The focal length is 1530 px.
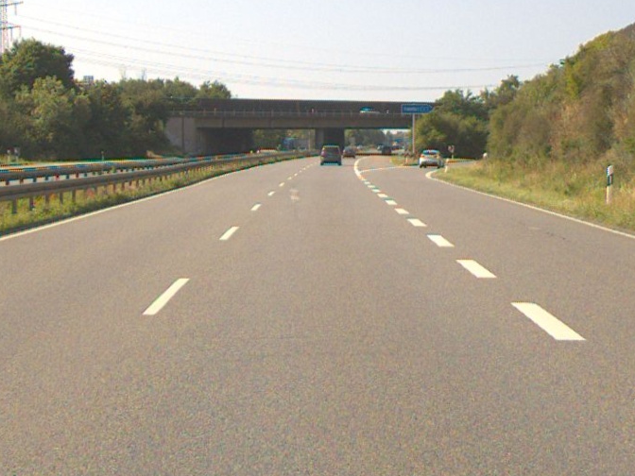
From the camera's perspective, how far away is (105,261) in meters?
20.2

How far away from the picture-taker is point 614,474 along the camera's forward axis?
725 centimetres

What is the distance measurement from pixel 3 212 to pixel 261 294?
1746 centimetres

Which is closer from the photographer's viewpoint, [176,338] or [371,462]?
[371,462]

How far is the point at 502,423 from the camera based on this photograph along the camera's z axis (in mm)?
8483

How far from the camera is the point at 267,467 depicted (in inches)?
290

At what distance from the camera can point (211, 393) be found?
948 centimetres

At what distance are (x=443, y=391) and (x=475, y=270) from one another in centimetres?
979

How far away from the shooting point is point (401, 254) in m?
22.5

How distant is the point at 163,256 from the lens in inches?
838

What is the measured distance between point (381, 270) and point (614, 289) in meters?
3.34

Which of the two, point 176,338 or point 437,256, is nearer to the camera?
point 176,338

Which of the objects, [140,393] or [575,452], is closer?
[575,452]

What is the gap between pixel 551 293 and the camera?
16.4 meters

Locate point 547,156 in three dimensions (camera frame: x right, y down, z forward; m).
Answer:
(10.47, -3.56, 69.18)

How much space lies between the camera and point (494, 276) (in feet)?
61.1

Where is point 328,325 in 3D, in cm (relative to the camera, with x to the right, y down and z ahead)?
(10, 72, 1320)

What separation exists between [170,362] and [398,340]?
87.1 inches

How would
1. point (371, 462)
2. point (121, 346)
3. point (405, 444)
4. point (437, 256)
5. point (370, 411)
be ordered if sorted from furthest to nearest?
point (437, 256) → point (121, 346) → point (370, 411) → point (405, 444) → point (371, 462)

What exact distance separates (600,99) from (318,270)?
45562mm

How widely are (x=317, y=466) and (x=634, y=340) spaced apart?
560 centimetres

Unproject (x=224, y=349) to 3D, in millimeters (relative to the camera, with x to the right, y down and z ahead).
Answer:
(-695, 798, 11528)

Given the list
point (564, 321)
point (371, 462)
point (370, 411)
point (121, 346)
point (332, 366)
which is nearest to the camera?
point (371, 462)
